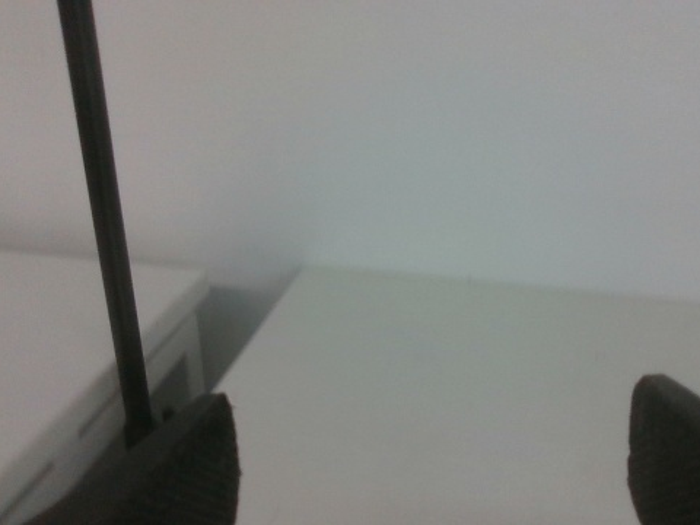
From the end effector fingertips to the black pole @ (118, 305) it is 39.8 centimetres.
